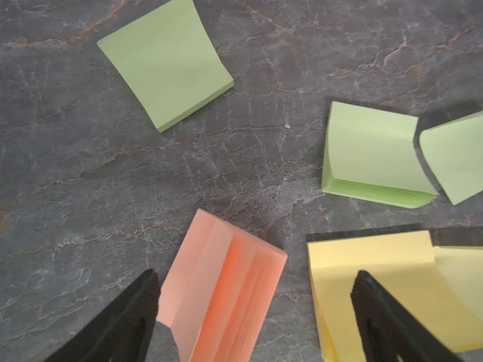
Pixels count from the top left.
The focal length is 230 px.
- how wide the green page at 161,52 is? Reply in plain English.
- I'd put it at 7 cm.
